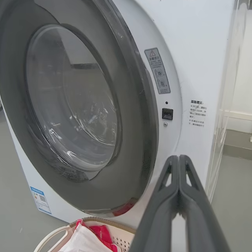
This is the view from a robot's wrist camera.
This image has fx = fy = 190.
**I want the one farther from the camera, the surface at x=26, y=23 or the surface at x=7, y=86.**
The surface at x=7, y=86

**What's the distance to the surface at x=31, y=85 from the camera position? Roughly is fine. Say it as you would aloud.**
Five hundred fifty-nine millimetres

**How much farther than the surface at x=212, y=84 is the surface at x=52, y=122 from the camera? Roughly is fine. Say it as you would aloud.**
Two hundred eighty-seven millimetres

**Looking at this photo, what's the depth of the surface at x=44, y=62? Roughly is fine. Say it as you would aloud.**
Five hundred twenty-eight millimetres

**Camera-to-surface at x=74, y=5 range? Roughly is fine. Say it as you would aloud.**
Three hundred forty-six millimetres

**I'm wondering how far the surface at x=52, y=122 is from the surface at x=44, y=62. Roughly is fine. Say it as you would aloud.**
One hundred fifty-nine millimetres

